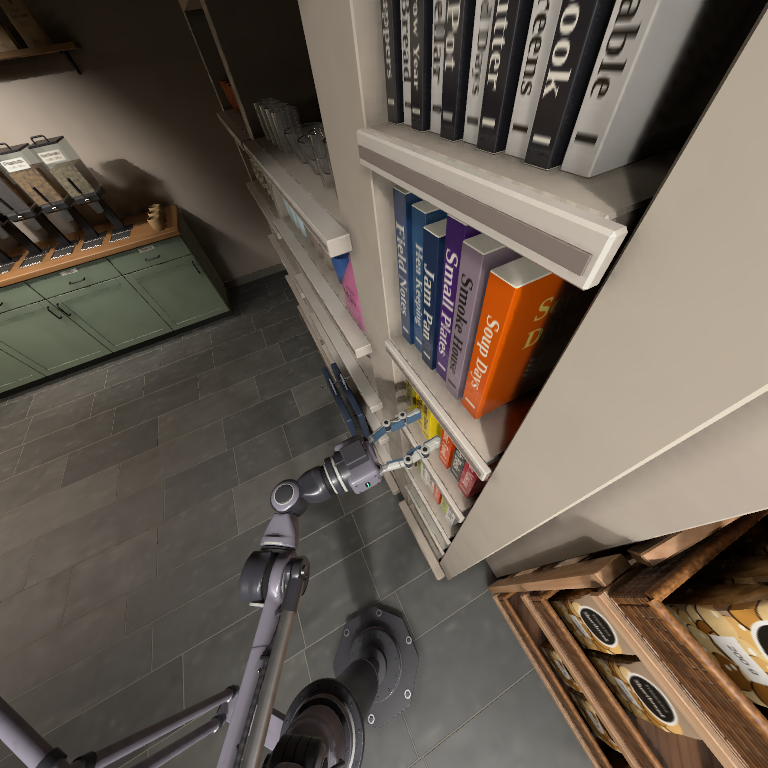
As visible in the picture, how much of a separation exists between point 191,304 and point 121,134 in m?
1.30

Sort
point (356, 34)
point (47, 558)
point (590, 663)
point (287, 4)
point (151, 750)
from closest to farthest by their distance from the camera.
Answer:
point (356, 34), point (590, 663), point (287, 4), point (151, 750), point (47, 558)

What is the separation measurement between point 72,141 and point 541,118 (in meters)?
3.51

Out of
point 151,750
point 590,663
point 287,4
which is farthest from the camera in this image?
point 151,750

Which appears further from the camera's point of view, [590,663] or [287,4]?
[287,4]

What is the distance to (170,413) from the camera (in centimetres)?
224.0

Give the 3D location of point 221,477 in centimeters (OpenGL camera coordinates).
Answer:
(-108.5, -62.5, -186.4)

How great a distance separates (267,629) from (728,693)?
587 mm

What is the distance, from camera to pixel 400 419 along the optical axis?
0.49 meters

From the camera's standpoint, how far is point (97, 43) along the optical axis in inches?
73.56

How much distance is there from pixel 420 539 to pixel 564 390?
1495mm

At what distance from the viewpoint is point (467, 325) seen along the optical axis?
1.106ft

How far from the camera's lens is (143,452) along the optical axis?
2045 millimetres

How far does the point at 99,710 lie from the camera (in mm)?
1249

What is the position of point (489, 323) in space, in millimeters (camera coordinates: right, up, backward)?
(114, 66, -302)

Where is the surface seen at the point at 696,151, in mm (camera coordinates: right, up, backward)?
(117, 87, -105)

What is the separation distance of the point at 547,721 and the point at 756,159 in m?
1.81

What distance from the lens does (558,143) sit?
17.0 centimetres

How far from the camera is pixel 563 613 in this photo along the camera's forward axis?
0.81m

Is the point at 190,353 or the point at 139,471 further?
the point at 190,353

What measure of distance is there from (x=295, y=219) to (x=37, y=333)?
270.6 cm

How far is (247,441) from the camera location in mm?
2012

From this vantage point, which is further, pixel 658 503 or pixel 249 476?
pixel 249 476
